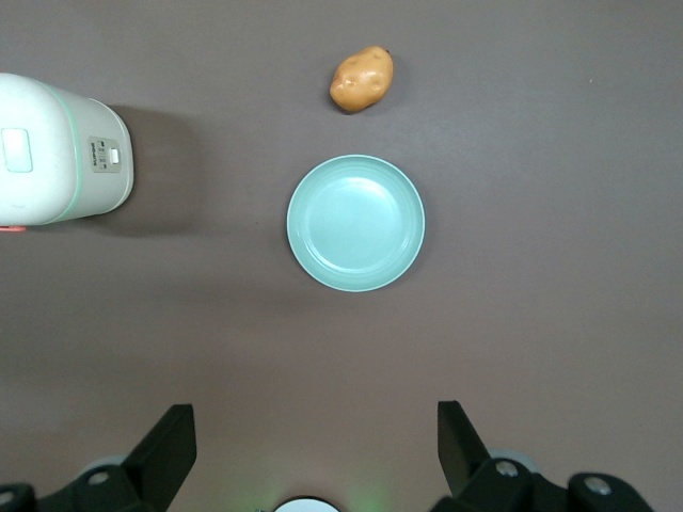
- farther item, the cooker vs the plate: The plate
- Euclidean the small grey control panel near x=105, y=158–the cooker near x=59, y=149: 7.2 centimetres
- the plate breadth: 20.0 centimetres
